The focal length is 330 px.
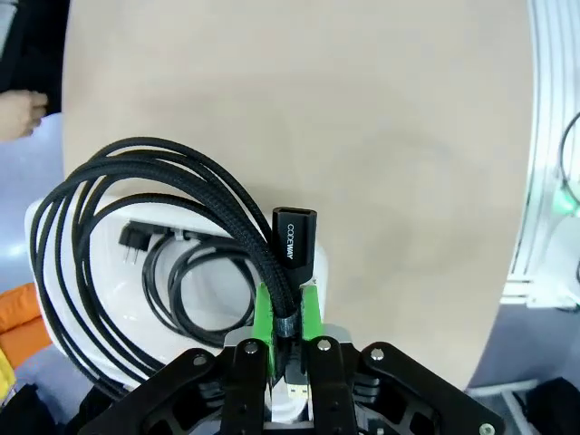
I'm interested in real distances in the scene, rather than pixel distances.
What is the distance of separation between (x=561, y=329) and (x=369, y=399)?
184.1 centimetres

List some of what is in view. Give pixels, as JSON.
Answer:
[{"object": "coil", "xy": [102, 187]}, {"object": "bin", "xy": [68, 207]}]

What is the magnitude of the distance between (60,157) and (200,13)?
1.505 metres

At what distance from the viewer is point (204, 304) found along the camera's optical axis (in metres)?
0.400

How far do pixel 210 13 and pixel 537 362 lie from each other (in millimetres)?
1998

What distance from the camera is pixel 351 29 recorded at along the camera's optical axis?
294mm

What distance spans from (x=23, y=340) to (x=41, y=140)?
1.026m

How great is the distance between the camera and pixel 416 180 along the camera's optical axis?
32.9 centimetres

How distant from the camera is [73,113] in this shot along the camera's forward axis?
360 mm

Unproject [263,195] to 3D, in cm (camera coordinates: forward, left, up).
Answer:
(35.6, 2.8, 3.1)

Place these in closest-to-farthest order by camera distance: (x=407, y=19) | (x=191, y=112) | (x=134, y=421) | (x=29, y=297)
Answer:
1. (x=134, y=421)
2. (x=407, y=19)
3. (x=191, y=112)
4. (x=29, y=297)

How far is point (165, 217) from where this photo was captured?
0.262 meters

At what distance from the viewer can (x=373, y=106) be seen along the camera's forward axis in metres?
0.314

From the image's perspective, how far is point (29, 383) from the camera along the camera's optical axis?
6.525ft

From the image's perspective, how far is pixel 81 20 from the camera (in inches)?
12.63

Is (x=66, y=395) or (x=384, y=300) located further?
(x=66, y=395)

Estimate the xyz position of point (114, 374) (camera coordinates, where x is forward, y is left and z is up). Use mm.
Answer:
(321, 205, -177)

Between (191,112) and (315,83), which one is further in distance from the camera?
(191,112)
